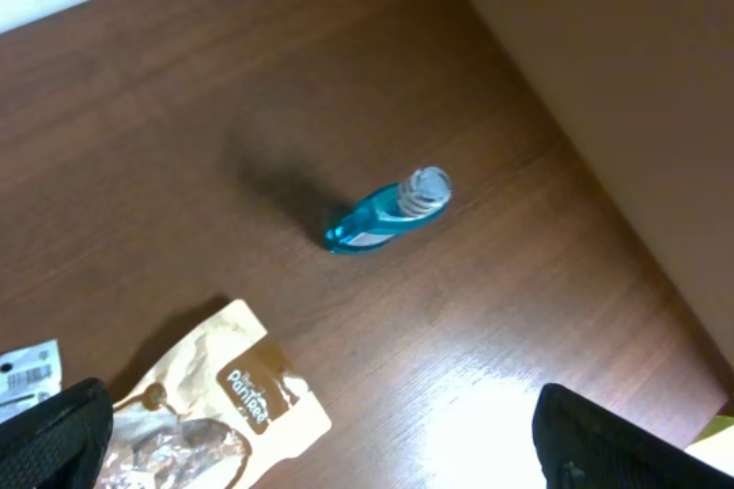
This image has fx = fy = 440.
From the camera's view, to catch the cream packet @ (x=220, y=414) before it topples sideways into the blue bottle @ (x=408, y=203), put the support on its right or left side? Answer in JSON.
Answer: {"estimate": "right"}
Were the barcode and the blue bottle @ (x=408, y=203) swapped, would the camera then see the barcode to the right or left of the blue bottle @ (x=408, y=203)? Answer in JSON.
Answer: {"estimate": "right"}
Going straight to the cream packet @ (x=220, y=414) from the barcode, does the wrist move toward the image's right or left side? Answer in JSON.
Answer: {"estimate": "right"}
